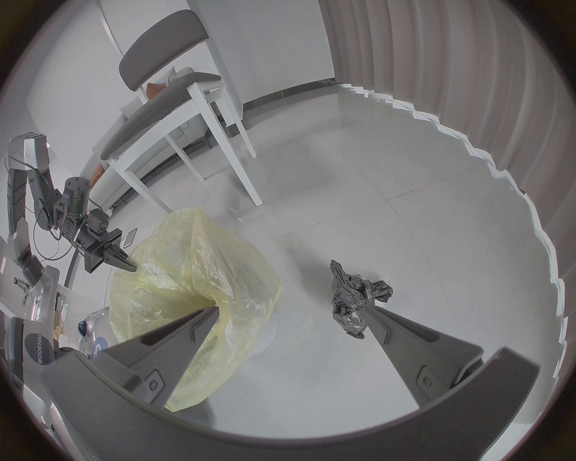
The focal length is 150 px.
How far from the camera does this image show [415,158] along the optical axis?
1.574 feet

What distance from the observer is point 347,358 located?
259 millimetres

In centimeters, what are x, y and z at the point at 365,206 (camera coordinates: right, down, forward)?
(23.7, -7.4, 43.4)

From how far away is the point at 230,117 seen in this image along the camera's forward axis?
96.2 cm

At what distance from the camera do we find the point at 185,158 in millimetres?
696

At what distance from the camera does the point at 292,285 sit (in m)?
0.38

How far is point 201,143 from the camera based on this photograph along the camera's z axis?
4.110ft

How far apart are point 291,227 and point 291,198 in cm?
12.0

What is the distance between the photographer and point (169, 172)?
1150mm

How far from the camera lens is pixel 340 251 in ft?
1.27

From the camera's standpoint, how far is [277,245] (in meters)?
0.45

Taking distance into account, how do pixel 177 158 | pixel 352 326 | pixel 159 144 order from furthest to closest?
pixel 177 158 → pixel 159 144 → pixel 352 326

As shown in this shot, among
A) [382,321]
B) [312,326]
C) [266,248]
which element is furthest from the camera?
[266,248]

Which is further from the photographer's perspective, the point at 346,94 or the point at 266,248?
the point at 346,94

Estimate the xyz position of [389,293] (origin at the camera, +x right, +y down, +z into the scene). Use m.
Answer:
(0.148, 0.090, 0.190)

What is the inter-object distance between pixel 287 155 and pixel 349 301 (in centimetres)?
67.5

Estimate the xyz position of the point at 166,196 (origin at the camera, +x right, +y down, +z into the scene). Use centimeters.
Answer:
(-82.8, -24.0, 89.0)

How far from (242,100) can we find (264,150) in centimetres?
123.0

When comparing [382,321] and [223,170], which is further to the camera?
[223,170]

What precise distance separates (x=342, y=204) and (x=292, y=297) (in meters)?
0.31

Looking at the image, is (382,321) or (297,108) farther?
(297,108)

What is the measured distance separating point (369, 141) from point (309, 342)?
2.632 ft

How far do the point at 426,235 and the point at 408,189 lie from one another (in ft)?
0.56
